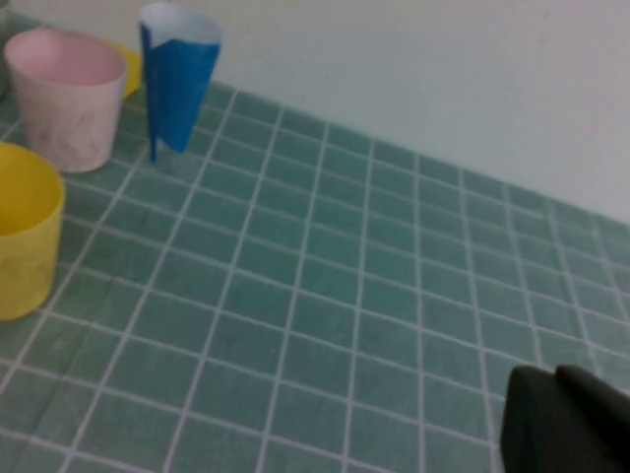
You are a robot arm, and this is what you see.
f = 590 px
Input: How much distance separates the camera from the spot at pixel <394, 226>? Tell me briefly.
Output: The spot at pixel <394, 226> has a depth from the camera of 0.539 m.
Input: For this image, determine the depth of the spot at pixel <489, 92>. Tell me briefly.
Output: The spot at pixel <489, 92> sits 0.596 m from the camera.
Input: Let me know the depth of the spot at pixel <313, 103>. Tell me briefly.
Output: From the lens, the spot at pixel <313, 103> is about 0.629 m away.
